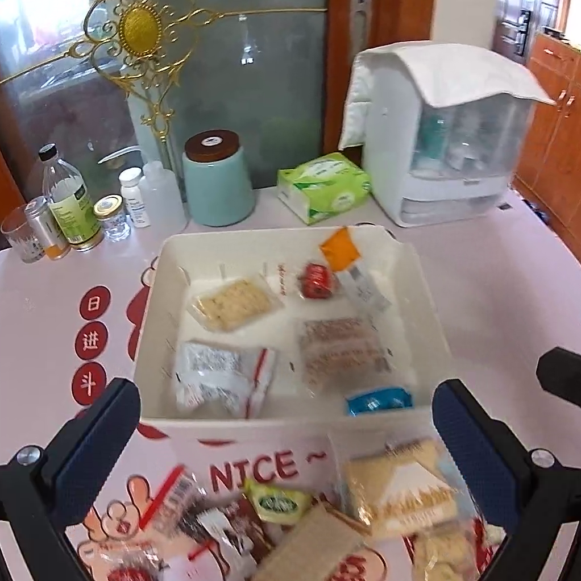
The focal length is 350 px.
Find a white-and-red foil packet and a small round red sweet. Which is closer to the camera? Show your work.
White-and-red foil packet: pixel (221, 374), depth ≈ 35.1 cm
Small round red sweet: pixel (316, 279), depth ≈ 44.6 cm
Comparison: 35.1 < 44.6
Closer: white-and-red foil packet
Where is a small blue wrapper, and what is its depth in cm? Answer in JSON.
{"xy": [378, 400], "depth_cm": 35.4}
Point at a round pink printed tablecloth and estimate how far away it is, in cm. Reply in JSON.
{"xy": [500, 295], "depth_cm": 46.5}
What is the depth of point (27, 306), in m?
0.475
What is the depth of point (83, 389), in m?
0.388
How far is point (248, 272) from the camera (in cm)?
48.6
